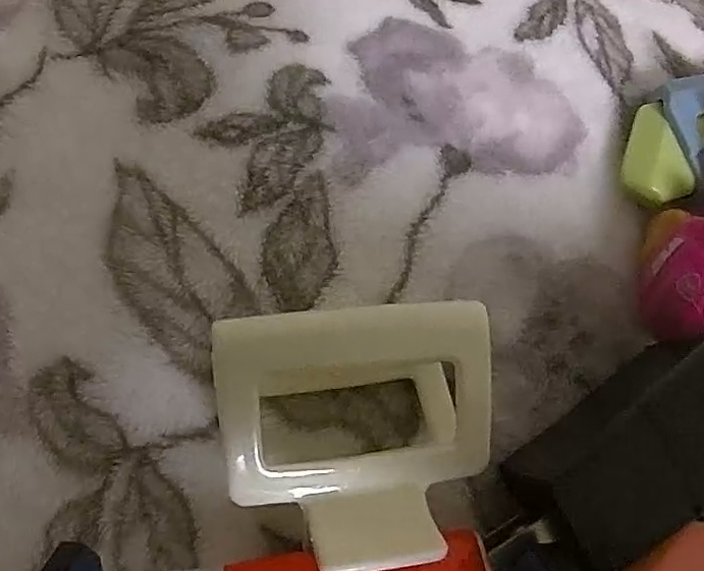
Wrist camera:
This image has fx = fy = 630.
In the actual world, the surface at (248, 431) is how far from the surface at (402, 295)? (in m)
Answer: 0.054 metres
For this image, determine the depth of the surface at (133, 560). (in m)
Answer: 0.117 metres
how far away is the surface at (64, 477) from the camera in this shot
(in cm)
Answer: 11.9 centimetres
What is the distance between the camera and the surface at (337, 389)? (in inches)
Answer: 5.3 inches
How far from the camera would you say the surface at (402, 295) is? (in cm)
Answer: 14.4 centimetres
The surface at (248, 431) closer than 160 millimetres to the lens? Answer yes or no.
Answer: Yes
